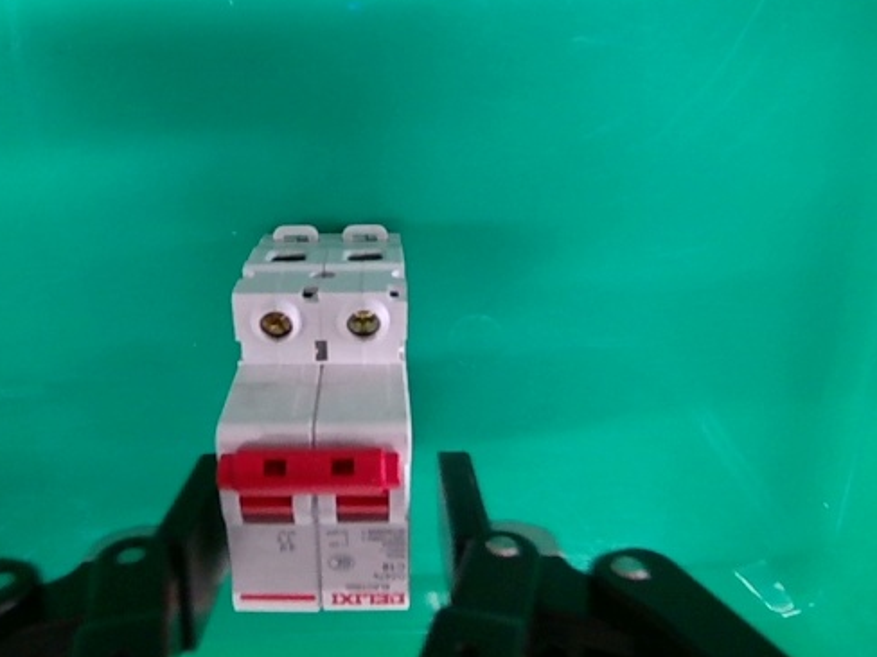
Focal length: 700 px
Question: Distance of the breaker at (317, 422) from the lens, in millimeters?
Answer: 131 mm

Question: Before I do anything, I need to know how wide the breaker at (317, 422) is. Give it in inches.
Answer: 1.4 in

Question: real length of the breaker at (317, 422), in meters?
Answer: 0.087 m

